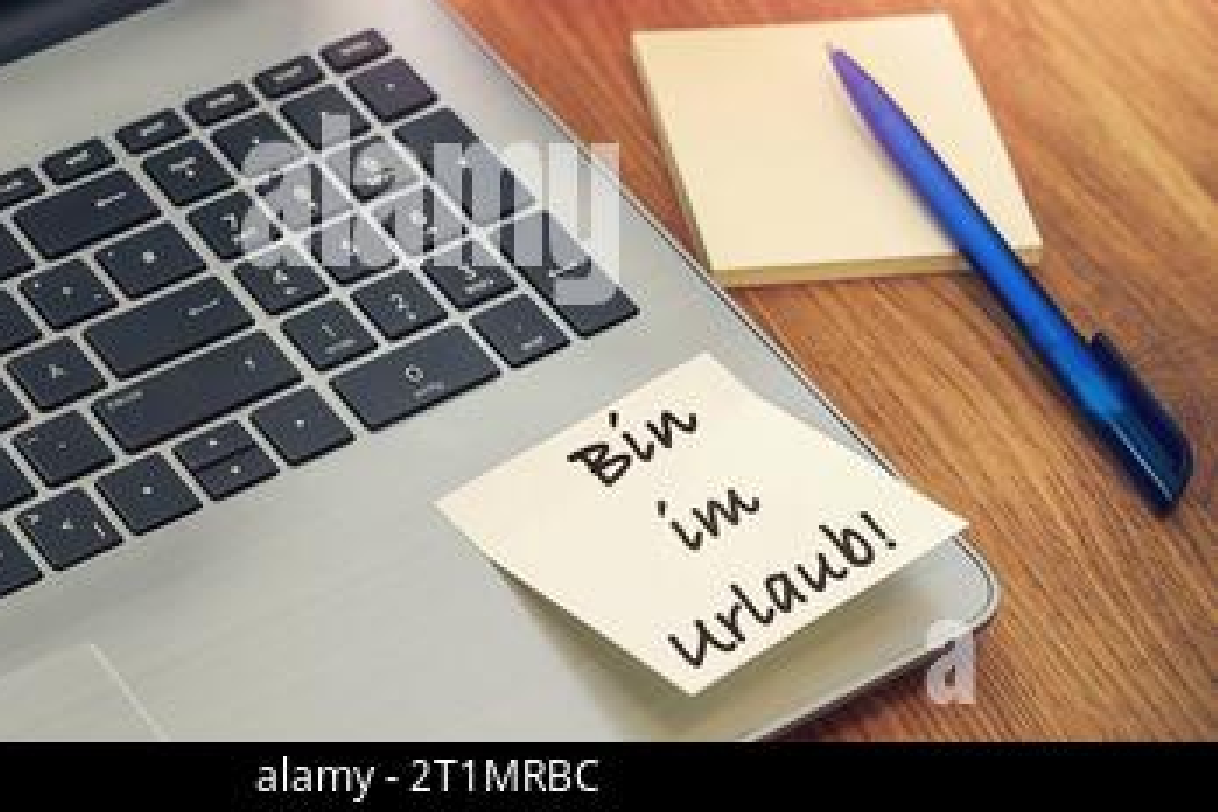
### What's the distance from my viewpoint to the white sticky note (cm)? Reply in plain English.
The camera is separated from the white sticky note by 72.9 centimetres.

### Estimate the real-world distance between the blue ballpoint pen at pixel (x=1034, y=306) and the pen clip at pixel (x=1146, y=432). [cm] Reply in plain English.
Taking depth into account, the blue ballpoint pen at pixel (x=1034, y=306) and the pen clip at pixel (x=1146, y=432) are 3.3 centimetres apart.

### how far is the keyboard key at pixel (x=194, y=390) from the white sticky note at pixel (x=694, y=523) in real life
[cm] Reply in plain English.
Between the white sticky note at pixel (x=694, y=523) and the keyboard key at pixel (x=194, y=390), the distance is 9.5 centimetres.

